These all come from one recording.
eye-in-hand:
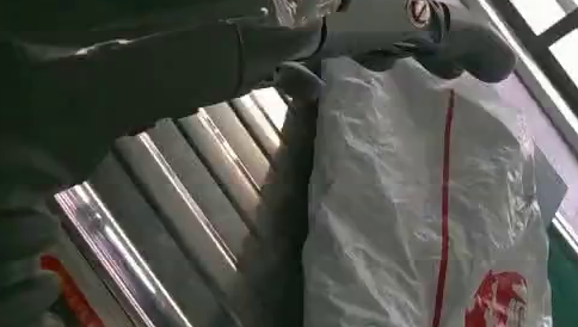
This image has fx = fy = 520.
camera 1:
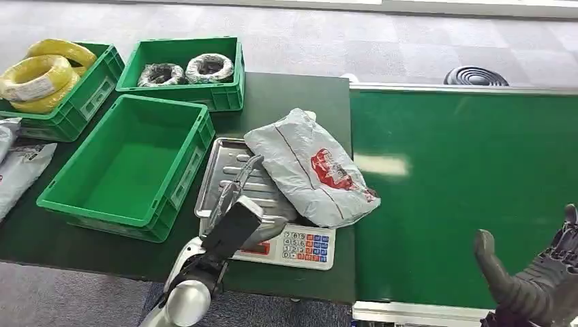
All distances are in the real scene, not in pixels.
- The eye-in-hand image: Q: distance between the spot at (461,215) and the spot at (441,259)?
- Best guess: 4 centimeters.
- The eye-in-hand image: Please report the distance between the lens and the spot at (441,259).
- Maybe 29 centimeters.
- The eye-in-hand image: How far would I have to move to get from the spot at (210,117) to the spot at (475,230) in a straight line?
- Estimated: 18 centimeters.
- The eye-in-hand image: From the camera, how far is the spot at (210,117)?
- Depth: 35 centimeters.
